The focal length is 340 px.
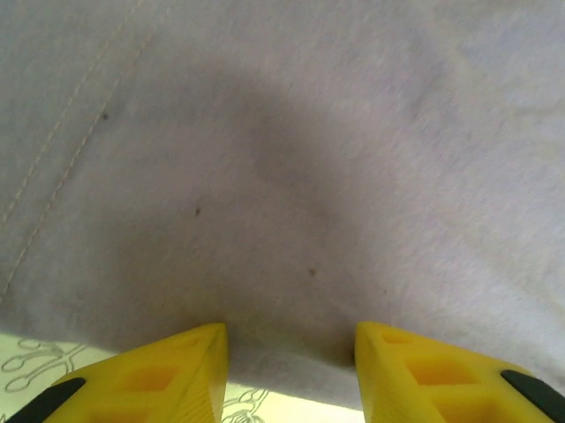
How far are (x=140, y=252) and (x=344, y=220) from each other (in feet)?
0.198

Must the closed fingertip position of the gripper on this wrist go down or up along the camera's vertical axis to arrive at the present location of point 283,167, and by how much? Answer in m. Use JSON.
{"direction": "up", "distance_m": 0.047}

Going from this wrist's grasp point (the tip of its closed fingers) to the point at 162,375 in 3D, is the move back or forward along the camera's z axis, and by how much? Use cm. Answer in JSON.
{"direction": "back", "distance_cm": 2.2}

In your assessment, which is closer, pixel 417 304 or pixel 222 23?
pixel 222 23

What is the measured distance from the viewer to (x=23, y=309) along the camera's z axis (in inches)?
3.43

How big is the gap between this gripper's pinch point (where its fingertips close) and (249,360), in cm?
1.9

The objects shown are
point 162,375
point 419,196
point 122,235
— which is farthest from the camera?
point 419,196

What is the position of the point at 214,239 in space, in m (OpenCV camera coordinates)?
(-0.020, 0.008, 0.098)

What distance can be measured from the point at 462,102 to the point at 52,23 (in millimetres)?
122

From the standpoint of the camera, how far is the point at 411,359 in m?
0.070

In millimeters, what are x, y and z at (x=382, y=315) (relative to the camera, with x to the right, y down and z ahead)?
(32, 34, 113)

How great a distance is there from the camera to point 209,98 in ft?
0.312

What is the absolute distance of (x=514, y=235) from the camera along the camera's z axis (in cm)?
12.5

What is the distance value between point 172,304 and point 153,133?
0.156 ft

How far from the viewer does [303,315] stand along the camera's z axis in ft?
0.348

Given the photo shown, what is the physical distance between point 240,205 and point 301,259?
2.5 cm

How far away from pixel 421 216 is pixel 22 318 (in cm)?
11.9

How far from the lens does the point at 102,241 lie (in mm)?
91

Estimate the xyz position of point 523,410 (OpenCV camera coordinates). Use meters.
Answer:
(0.037, 0.031, 0.053)

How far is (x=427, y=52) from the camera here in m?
0.111

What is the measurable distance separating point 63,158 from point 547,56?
0.162 meters

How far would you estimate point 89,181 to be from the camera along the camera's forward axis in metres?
0.089

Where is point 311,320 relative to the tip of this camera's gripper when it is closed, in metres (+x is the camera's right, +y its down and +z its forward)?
(0.006, -0.001, 0.013)

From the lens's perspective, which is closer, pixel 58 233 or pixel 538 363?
pixel 58 233

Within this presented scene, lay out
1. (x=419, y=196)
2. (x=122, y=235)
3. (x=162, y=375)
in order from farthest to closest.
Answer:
(x=419, y=196) → (x=122, y=235) → (x=162, y=375)

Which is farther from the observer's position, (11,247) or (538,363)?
(538,363)

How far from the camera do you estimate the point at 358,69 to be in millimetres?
106
